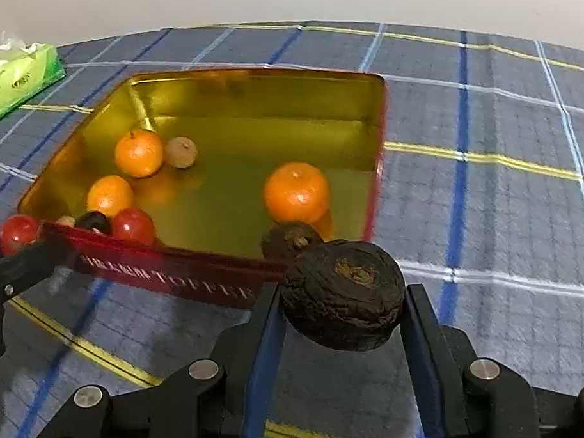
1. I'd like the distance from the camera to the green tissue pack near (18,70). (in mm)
The green tissue pack near (18,70) sits 393 millimetres from the camera.
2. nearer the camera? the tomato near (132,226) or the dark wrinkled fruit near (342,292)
Measured from the camera, the closer of the tomato near (132,226) and the dark wrinkled fruit near (342,292) is the dark wrinkled fruit.
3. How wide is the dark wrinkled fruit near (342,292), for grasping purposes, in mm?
A gripper closing on the dark wrinkled fruit near (342,292) needs an opening of about 35 millimetres.
